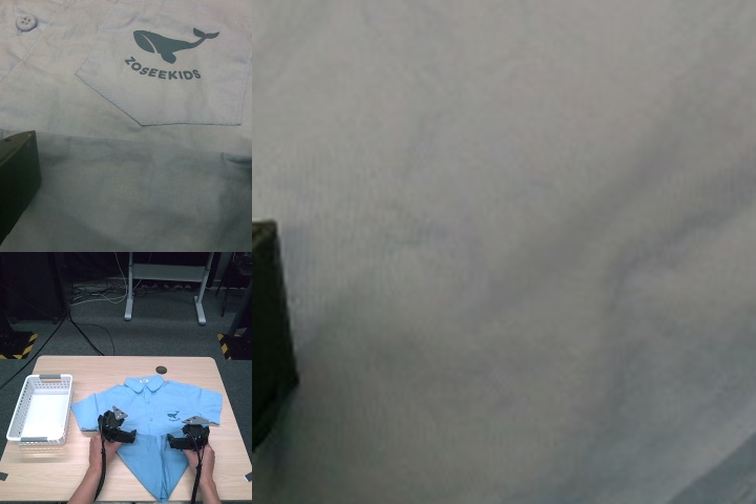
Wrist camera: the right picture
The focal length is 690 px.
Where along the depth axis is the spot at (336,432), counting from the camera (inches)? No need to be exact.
4 in
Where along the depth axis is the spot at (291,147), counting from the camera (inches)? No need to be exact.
5 in
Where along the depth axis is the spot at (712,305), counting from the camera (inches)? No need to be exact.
4 in
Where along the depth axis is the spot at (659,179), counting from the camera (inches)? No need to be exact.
4 in
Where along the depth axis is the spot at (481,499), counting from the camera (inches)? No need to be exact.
4 in
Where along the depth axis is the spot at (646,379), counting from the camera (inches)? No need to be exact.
4 in
